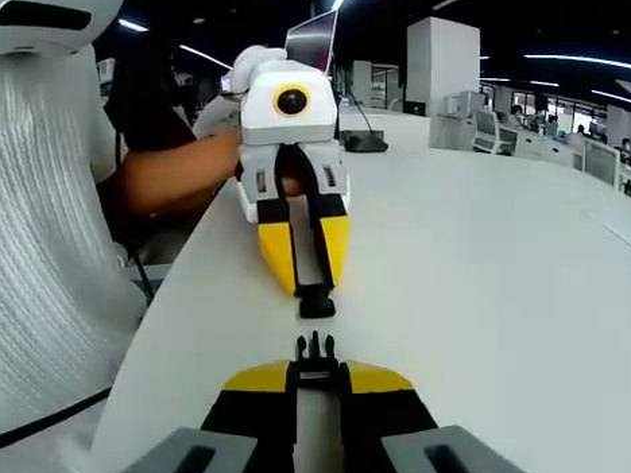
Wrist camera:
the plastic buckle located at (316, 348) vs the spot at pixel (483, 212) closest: the plastic buckle located at (316, 348)
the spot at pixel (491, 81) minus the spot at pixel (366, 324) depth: 4.36 m
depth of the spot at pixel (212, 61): 4.50 m
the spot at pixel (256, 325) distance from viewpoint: 0.16 m
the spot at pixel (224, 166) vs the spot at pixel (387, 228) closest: the spot at pixel (387, 228)
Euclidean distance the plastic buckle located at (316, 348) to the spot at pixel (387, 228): 0.16 m
